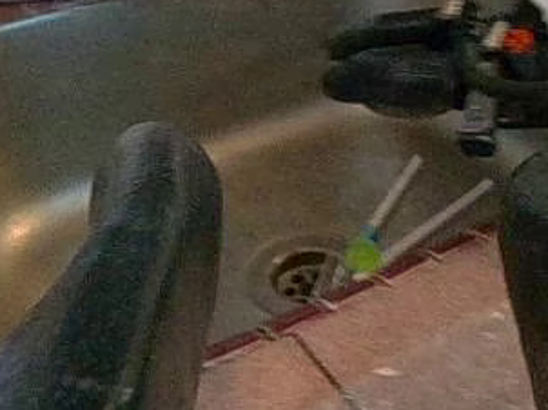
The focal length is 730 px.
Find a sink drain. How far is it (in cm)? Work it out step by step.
Location: (291, 274)
Edge pixels: (249, 288), (341, 257)
Apparent span = √((341 − 249)² + (288 − 257)²) = 97 px
Physical span ≈ 6.2 cm
Depth = focal length × physical span / apparent span = 730 × 6.2 / 97 = 46.7 cm
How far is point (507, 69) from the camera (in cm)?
25.5
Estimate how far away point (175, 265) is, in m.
0.072
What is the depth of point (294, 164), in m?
0.555
